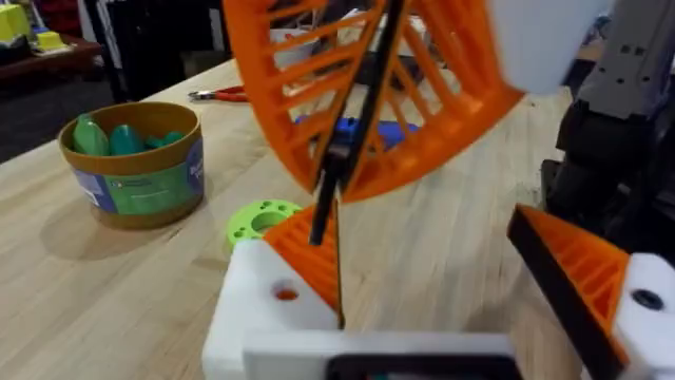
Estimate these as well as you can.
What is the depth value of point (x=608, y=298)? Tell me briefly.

Looking through the camera, point (x=608, y=298) is about 5.7 inches away.

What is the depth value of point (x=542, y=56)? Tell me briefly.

Looking through the camera, point (x=542, y=56) is about 4.2 inches away.

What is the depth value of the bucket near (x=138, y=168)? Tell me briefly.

Looking through the camera, the bucket near (x=138, y=168) is about 14.7 inches away.

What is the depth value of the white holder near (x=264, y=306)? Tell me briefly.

Looking through the camera, the white holder near (x=264, y=306) is about 4.1 inches away.

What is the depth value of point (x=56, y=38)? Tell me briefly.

Looking through the camera, point (x=56, y=38) is about 53.3 inches away.

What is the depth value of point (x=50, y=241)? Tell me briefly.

Looking through the camera, point (x=50, y=241) is about 16.1 inches away.

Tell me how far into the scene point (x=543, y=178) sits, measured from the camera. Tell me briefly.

Seen from the camera, point (x=543, y=178) lies at a depth of 20.5 inches.

